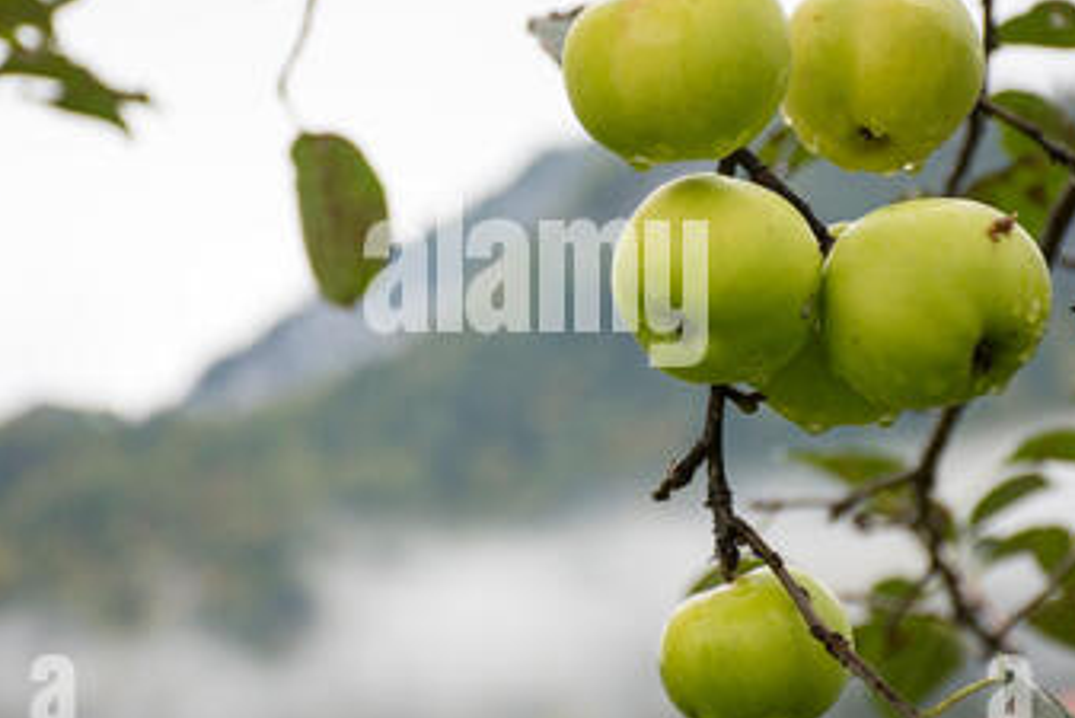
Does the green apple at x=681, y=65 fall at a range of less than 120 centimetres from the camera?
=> yes
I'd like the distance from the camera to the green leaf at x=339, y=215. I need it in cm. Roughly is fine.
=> 75
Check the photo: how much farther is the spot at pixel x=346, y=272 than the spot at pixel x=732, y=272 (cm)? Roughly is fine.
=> 12
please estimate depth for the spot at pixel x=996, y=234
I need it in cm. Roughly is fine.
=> 66
